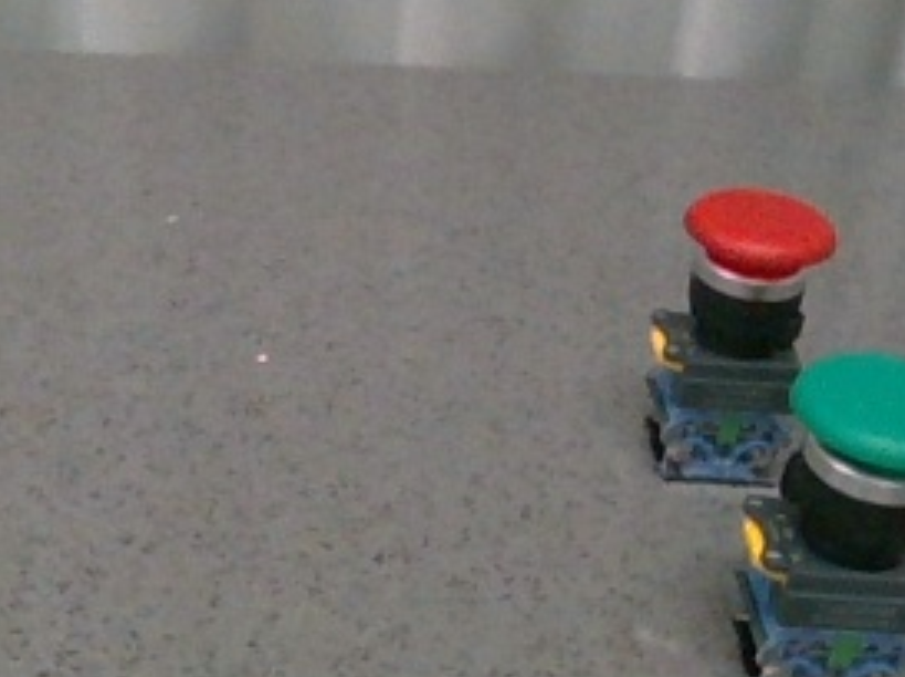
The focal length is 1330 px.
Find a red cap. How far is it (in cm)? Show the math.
Position in the image: (767, 237)
Edge pixels: (694, 235), (833, 235)
Span in the image = 833 - 694 = 139 px
Physical span ≈ 3.6 cm
Distance = focal length · physical span / span in the image = 1330 · 3.6 / 139 = 34.4 cm
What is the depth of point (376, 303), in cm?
46.2
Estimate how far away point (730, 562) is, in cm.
34.3
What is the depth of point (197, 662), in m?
0.307
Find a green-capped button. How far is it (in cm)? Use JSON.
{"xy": [900, 419], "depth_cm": 26.2}
